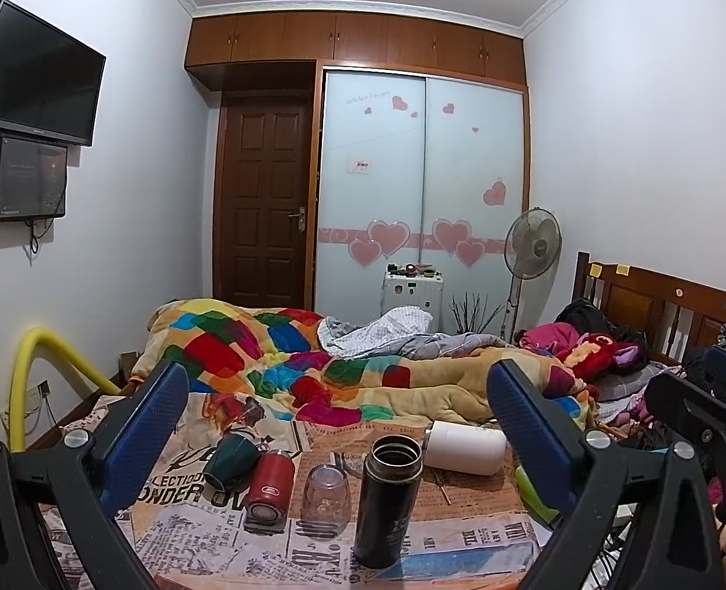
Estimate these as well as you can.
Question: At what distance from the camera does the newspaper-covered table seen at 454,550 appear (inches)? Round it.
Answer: About 16 inches from the camera.

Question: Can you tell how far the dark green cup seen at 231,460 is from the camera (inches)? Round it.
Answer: It's 19 inches away.

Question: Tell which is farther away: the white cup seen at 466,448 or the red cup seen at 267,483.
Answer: The white cup lies farther out.

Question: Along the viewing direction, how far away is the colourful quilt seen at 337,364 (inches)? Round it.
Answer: Close to 44 inches.

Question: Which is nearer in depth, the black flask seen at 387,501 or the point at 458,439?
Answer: Pretty sure it's the black flask seen at 387,501.

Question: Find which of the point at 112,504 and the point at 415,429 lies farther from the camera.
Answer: The point at 415,429 is farther.

